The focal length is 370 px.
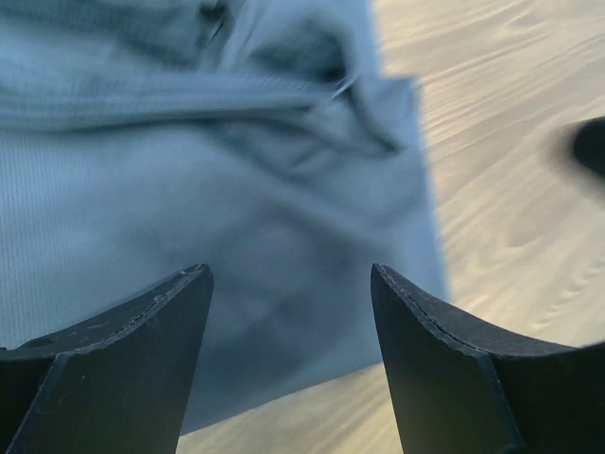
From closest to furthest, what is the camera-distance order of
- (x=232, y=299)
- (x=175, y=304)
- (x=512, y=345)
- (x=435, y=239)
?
(x=512, y=345) → (x=175, y=304) → (x=232, y=299) → (x=435, y=239)

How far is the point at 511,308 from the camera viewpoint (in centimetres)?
25.8

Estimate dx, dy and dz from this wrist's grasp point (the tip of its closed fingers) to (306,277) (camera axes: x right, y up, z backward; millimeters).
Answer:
(7, -4, -20)

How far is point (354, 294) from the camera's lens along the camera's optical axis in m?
0.18

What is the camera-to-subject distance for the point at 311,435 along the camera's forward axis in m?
0.18

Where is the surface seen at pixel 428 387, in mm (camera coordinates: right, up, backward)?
(29, -36, -86)

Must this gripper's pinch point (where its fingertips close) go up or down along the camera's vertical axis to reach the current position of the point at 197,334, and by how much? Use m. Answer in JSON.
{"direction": "down", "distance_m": 0.021}

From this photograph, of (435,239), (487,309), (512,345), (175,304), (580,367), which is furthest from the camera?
(487,309)

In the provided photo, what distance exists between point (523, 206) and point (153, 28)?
0.26m

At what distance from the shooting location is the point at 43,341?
7.6 cm

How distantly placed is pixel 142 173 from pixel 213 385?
0.09 m

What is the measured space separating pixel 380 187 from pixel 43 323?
0.514 ft

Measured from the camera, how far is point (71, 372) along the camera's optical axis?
0.206 feet

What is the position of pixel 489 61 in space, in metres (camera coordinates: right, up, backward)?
(0.129, 0.120, -0.257)

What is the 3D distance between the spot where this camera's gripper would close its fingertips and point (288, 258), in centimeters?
1.7

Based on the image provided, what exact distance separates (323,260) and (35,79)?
0.13 metres

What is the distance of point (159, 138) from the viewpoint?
14.4 centimetres

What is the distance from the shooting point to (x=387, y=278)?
0.420 feet

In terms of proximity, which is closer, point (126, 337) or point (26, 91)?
point (126, 337)

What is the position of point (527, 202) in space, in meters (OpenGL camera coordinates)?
(0.164, 0.022, -0.271)

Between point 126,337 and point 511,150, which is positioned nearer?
point 126,337

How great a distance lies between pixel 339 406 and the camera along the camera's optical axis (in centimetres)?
19.2

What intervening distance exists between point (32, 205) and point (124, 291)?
0.139ft

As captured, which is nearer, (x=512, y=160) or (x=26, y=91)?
(x=26, y=91)

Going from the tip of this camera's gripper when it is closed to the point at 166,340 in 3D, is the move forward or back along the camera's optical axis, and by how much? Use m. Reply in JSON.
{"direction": "back", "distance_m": 0.044}

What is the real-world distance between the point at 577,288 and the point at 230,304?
28.9 centimetres

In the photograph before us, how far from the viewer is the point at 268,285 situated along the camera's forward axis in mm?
161
